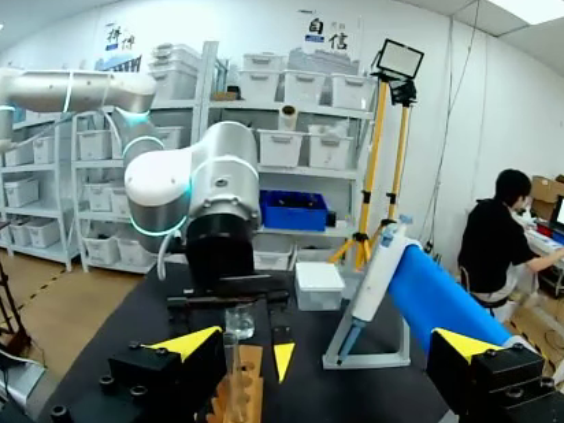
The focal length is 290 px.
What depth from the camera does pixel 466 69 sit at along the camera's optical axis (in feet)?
7.043

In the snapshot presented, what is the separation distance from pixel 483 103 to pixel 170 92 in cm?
280.0

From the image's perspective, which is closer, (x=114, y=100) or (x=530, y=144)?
(x=114, y=100)

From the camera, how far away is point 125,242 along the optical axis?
207.3cm

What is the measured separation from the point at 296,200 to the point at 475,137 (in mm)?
1871

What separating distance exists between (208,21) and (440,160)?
2490 millimetres

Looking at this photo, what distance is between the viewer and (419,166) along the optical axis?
2.381 meters

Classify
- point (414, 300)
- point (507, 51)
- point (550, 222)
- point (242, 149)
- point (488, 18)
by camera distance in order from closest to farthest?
point (414, 300), point (242, 149), point (550, 222), point (488, 18), point (507, 51)

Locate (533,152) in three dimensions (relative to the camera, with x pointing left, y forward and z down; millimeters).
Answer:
(-2755, 2278, -738)

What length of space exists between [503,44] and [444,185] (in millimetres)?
1820

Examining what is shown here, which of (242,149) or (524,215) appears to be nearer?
(242,149)

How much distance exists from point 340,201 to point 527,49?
278.7 centimetres

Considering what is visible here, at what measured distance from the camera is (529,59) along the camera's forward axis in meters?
2.023

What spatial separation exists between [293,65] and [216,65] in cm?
63.9

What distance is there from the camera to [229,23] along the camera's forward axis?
214.5 centimetres

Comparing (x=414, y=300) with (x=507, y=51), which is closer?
(x=414, y=300)

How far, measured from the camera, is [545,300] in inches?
72.68

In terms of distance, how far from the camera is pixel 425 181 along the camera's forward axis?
2.410m

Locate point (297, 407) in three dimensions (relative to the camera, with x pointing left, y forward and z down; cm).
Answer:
(-1.3, 36.8, 29.7)

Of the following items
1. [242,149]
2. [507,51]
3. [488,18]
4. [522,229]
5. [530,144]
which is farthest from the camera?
[530,144]

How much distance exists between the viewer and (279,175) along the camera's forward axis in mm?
2469

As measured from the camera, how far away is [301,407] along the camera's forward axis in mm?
368

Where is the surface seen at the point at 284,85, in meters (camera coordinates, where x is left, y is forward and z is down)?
(0.010, 1.945, -0.904)
